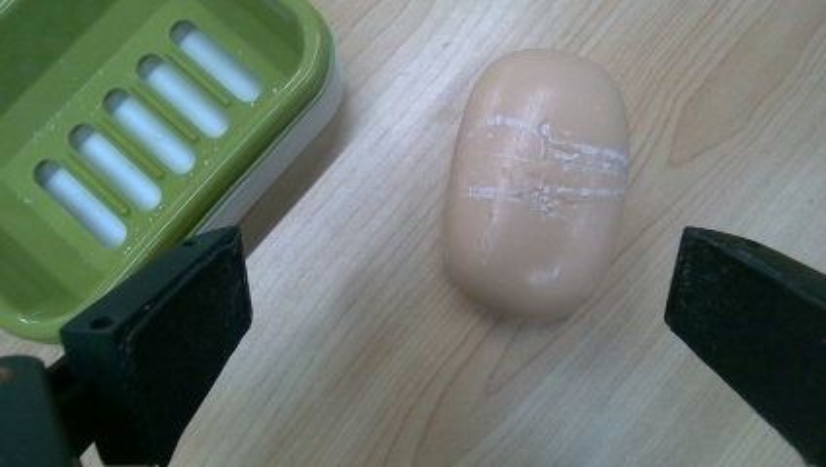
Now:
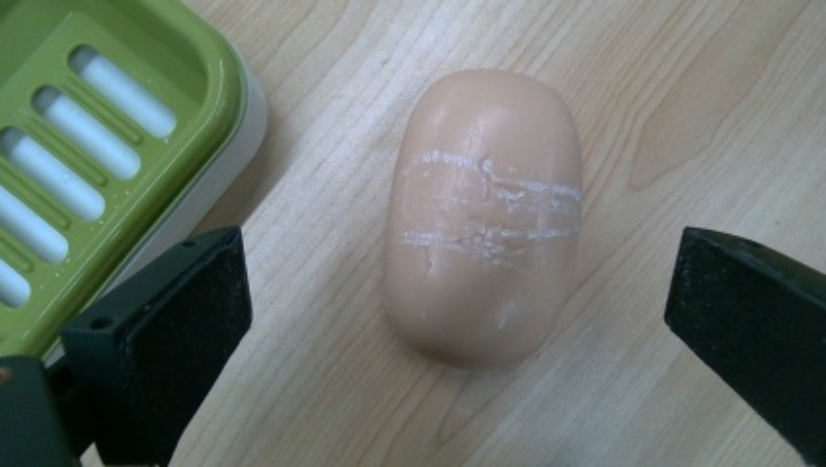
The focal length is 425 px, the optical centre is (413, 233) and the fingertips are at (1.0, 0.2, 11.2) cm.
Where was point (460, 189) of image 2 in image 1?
[521, 149]
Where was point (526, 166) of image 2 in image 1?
[581, 131]
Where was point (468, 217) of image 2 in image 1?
[527, 174]
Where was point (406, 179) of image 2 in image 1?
[470, 141]
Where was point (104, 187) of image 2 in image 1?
[195, 144]
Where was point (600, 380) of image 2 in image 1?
[641, 341]
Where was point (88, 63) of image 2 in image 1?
[186, 36]
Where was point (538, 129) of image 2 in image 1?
[591, 99]
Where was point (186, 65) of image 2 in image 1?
[277, 38]
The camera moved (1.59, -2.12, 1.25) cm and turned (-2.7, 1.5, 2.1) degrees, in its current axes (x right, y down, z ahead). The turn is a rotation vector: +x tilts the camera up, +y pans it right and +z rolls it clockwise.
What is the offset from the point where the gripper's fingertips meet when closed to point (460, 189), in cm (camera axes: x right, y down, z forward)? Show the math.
In image 1: (521, 149)
Lens distortion: small
Without the rotation = (521, 149) rotated by (2.7, -1.5, -2.1) degrees = (507, 125)
Shift in y = 125 − 189 = -64 px
Pixels from centre = 125 − 233 = -108 px
Depth = (focal length × move down − pixels from centre × move ahead) ÷ shift = (425 × (-2.12) − (-108) × 1.25) ÷ (-64) = (-901 − (-135)) ÷ (-64) = -766 ÷ (-64) = 12.0 cm
Right of the camera = (x − centre x) × depth ÷ focal length = (460 − 413) × 12.0 ÷ 425 = 1.3 cm
Down from the camera = (y − centre y) × depth ÷ focal length = (189 − 233) × 12.0 ÷ 425 = -1.2 cm
From the fingertips = (right, down, depth) − fingertips = (1.3, -1.2, 12.0) − (1.0, 0.2, 11.2) = (0.3, -1.4, 0.8) cm
Between the fingers? maybe
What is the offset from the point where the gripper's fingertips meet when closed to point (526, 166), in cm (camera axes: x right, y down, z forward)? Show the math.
In image 1: (581, 131)
Lens distortion: small
Without the rotation = (581, 131) rotated by (2.7, -1.5, -2.1) degrees = (566, 105)
Shift in y = 105 − 166 = -61 px
Pixels from centre = 105 − 233 = -128 px
Depth = (focal length × move down − pixels from centre × move ahead) ÷ shift = (425 × (-2.12) − (-128) × 1.25) ÷ (-61) = (-901 − (-160)) ÷ (-61) = -741 ÷ (-61) = 12.1 cm
Right of the camera = (x − centre x) × depth ÷ focal length = (526 − 413) × 12.1 ÷ 425 = 3.2 cm
Down from the camera = (y − centre y) × depth ÷ focal length = (166 − 233) × 12.1 ÷ 425 = -1.9 cm
From the fingertips = (right, down, depth) − fingertips = (3.2, -1.9, 12.1) − (1.0, 0.2, 11.2) = (2.2, -2.1, 0.9) cm
Between the fingers? no
